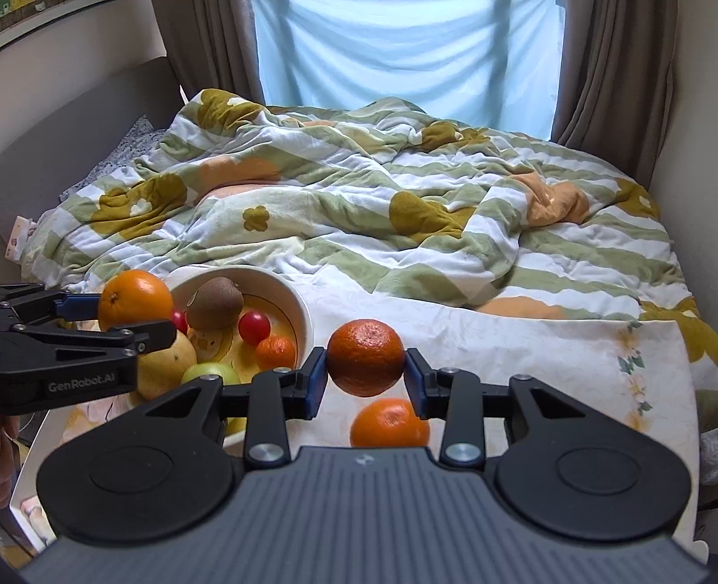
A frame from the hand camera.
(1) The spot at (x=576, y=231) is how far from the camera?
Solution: 65.4 centimeters
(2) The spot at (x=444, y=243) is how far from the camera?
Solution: 56.4 centimeters
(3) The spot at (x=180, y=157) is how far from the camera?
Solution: 88.8 centimeters
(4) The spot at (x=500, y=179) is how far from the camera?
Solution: 71.2 centimeters
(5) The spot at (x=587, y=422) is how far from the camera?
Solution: 5.7 centimeters
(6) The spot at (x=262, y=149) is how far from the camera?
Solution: 78.5 centimeters
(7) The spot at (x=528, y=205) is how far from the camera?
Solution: 65.5 centimeters
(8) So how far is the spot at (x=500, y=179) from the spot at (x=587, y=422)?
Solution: 75.4 centimeters
